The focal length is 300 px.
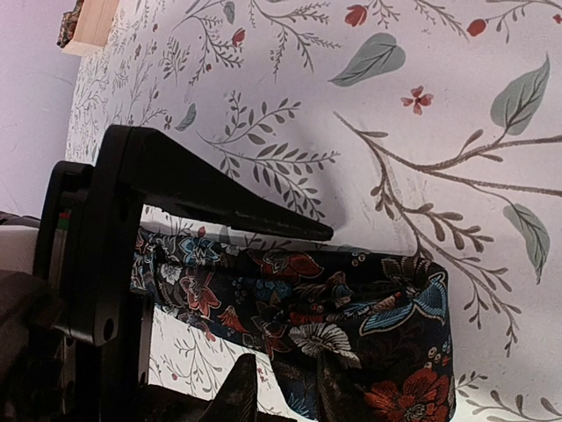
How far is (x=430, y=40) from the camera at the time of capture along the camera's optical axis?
9.1cm

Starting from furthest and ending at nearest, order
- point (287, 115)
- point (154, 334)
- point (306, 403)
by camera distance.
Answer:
1. point (154, 334)
2. point (287, 115)
3. point (306, 403)

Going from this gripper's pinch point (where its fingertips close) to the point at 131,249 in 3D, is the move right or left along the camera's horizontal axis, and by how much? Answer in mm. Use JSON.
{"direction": "left", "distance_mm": 53}

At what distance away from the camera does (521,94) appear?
0.072 m

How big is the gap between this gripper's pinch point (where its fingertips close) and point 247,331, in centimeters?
5.7

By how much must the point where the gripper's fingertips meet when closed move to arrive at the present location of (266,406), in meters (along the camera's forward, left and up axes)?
(0.058, 0.011, -0.065)

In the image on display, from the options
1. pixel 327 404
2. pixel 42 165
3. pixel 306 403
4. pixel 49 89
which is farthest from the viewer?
pixel 42 165

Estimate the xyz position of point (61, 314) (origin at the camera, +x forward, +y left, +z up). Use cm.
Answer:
(6.9, 6.6, -3.2)

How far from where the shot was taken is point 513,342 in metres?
0.075

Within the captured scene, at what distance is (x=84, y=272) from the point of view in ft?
0.237

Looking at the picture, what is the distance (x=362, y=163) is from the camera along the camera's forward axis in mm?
113

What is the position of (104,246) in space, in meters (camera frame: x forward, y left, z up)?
(0.075, 0.051, -0.011)

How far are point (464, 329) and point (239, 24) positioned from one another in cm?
19.2

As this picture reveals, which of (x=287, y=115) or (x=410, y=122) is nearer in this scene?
(x=410, y=122)

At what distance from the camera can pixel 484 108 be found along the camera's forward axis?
3.19 inches

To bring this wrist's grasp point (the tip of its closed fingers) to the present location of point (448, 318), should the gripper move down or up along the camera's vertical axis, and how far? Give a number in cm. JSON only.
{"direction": "up", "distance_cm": 2.0}

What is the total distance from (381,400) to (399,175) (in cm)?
7.6

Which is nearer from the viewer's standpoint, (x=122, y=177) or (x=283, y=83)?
(x=122, y=177)

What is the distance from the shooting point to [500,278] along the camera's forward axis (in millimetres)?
80

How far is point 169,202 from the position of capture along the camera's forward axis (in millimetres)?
96

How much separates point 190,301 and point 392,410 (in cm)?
13.7

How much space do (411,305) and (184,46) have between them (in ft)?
0.732

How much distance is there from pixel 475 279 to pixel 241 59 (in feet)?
0.518

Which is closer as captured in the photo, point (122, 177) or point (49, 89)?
point (122, 177)

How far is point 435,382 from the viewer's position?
2.67 inches

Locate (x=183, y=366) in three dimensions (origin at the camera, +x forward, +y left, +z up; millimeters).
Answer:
(211, 79, -127)

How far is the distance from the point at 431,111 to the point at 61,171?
0.128 meters
